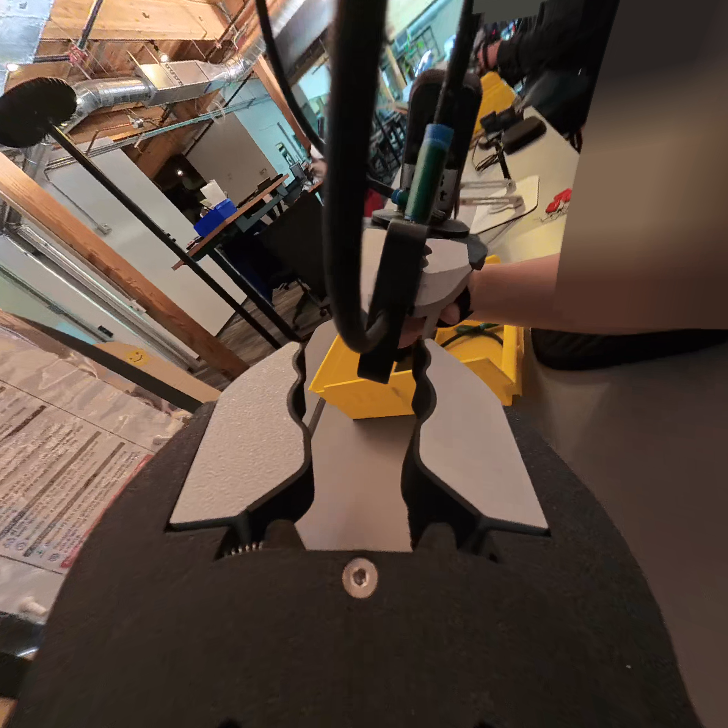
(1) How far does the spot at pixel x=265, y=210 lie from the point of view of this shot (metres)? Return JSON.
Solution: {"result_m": 2.57}
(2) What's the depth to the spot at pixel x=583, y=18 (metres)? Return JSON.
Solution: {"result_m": 1.23}
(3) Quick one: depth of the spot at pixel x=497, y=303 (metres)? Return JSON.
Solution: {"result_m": 0.30}
